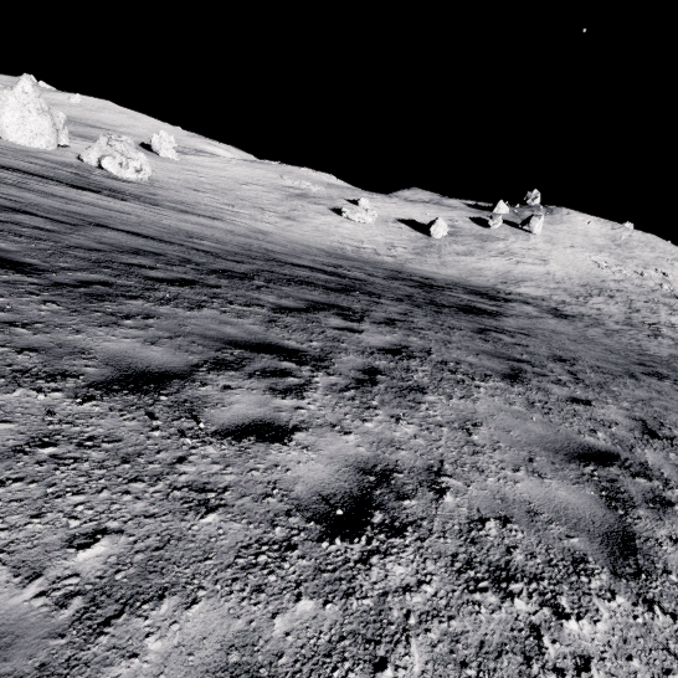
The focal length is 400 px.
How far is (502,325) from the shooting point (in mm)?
13252

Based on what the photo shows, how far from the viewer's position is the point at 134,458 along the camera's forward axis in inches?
99.4

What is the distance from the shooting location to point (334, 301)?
9.57 metres

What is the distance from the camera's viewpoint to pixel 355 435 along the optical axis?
11.6 ft

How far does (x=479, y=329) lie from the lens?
1124 centimetres

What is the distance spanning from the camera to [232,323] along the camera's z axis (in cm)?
566

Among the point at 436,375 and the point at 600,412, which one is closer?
the point at 436,375

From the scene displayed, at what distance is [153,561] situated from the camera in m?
1.89

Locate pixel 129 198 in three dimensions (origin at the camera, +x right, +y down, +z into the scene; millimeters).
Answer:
(-12120, -8113, 23710)

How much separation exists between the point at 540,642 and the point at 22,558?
8.44ft

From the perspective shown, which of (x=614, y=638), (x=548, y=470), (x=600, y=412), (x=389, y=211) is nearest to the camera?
(x=614, y=638)

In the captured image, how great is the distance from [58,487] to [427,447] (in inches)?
111

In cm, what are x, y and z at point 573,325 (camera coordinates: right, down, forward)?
(1160, -61, 1958)

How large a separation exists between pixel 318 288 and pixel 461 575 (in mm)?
9021

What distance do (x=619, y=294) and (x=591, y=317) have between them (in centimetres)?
1404

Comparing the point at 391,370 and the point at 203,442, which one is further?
the point at 391,370

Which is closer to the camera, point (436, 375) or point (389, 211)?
point (436, 375)

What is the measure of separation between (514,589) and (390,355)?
4108mm

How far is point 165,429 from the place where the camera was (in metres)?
2.90

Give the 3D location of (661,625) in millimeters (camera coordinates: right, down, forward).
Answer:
(1987, 1766, 2329)

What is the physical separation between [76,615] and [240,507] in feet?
3.04

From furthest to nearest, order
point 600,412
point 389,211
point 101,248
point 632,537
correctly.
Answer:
point 389,211, point 101,248, point 600,412, point 632,537

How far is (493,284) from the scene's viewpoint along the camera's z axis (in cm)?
3269
